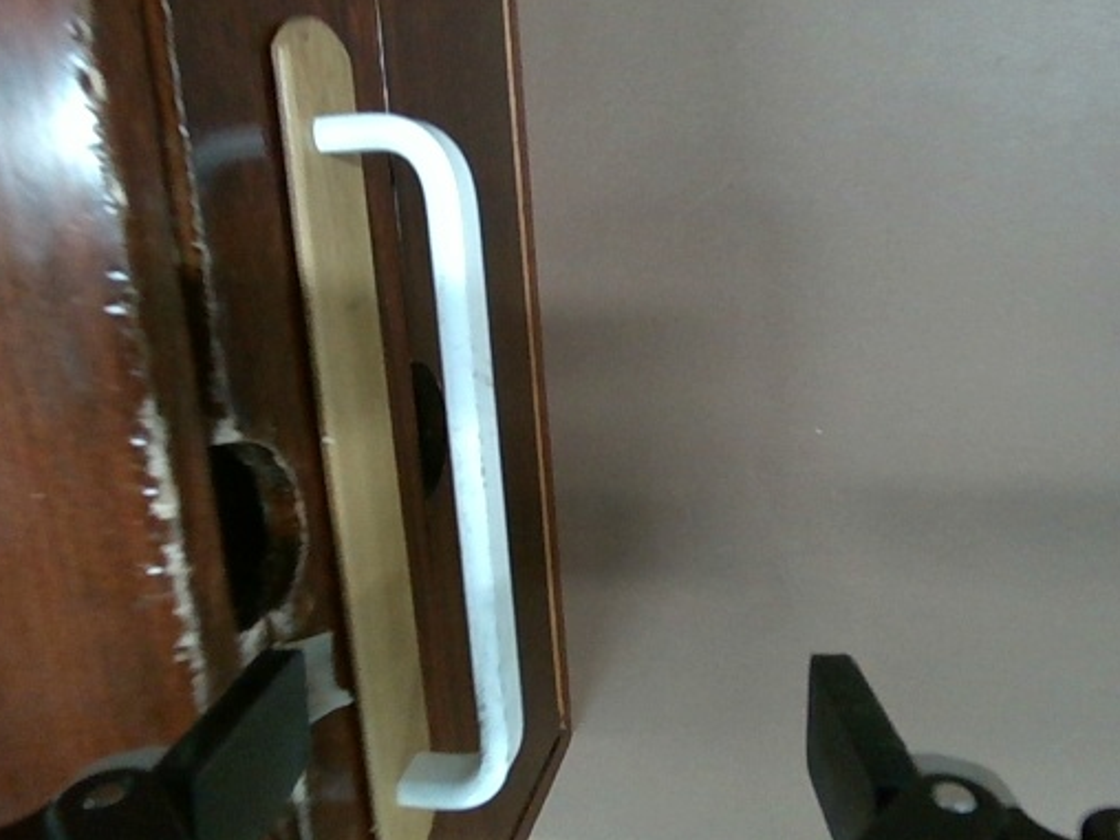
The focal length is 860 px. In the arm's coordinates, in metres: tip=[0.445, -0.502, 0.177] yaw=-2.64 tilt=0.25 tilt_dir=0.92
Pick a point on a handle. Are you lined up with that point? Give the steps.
Handle: at (439, 781)
Where the gripper would land: (689, 446)
Error right in the image ≈ -0.042 m
Error up in the image ≈ -0.047 m
Image right, in the arm's axes = (cos(yaw), sin(yaw)) = (cos(-2.64), sin(-2.64)) = (-0.877, -0.481)
Image up, in the arm's axes = (-sin(yaw), cos(yaw)) = (0.481, -0.877)
Move = error right · image right + error up · image up = -0.042 · (-0.877, -0.481) + (-0.047) · (0.481, -0.877) = (0.014, 0.061) m
Target = tip + move = (0.445, -0.502) + (0.014, 0.061) = (0.459, -0.441) m
Distance to move = √(0.014² + 0.061²) = 0.063 m
Lined up (within 0.02 m)? 0.063 ≥ 0.02, so no
